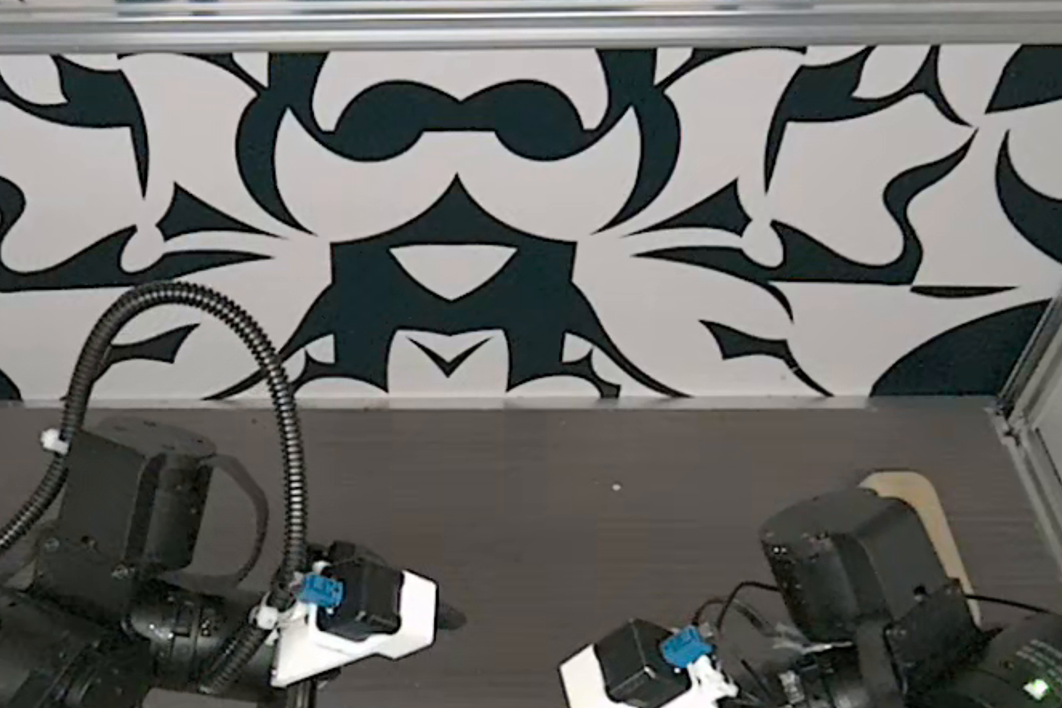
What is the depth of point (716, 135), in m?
1.043
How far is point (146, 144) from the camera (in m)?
1.049
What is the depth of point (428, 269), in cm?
115.9
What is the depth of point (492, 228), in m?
1.112
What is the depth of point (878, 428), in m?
1.264
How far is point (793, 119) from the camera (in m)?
1.042
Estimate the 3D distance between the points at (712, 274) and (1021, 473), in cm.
37.7
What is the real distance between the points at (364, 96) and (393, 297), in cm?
20.7
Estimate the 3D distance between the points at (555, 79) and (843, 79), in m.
0.240
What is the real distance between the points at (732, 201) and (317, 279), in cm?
38.9
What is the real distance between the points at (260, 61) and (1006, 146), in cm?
65.1
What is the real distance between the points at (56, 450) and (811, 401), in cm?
93.4
